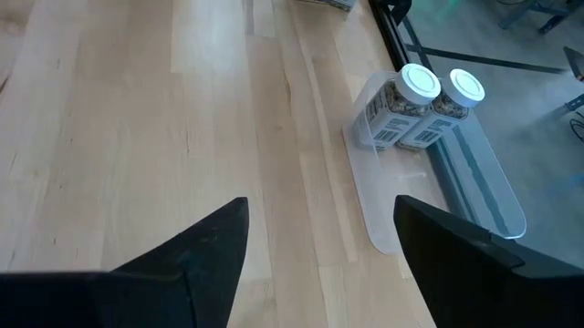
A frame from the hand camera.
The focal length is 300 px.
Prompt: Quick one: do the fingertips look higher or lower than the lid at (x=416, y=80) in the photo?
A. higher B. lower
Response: B

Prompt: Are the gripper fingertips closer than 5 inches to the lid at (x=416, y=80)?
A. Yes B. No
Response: B

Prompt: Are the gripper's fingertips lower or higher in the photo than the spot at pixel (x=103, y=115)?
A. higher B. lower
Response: B

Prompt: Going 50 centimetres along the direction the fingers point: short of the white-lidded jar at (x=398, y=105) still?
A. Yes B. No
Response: B

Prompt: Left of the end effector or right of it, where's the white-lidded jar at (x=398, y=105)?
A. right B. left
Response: A

